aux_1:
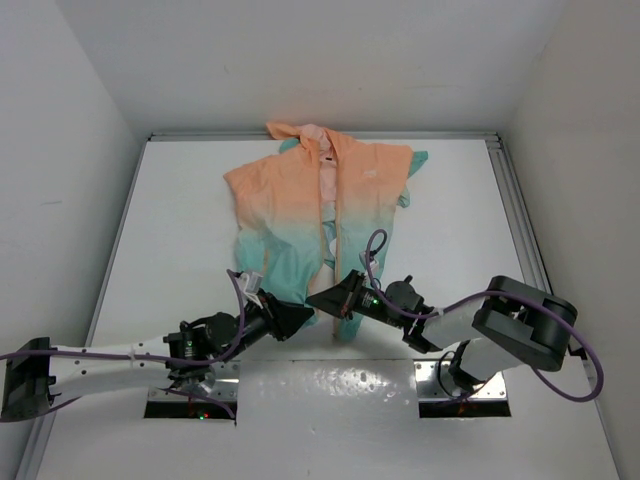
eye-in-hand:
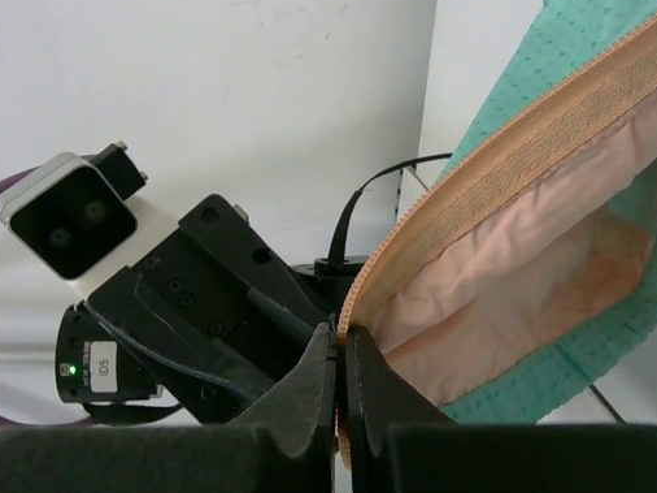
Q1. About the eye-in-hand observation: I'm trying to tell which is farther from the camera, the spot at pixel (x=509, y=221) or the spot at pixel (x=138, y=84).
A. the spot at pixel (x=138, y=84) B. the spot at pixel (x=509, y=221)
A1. A.

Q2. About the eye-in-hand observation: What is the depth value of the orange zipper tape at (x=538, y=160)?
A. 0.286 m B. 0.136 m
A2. B.

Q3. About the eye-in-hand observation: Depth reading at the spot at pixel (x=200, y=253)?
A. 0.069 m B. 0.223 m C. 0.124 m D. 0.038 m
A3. B.

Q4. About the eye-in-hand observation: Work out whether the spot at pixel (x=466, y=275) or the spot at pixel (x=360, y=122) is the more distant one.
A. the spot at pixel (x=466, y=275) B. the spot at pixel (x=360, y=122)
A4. B.

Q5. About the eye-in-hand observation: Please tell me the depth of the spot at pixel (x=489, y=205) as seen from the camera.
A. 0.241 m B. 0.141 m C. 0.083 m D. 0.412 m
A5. B.

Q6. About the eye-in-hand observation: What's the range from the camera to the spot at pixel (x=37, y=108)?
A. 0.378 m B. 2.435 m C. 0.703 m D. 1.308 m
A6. C.

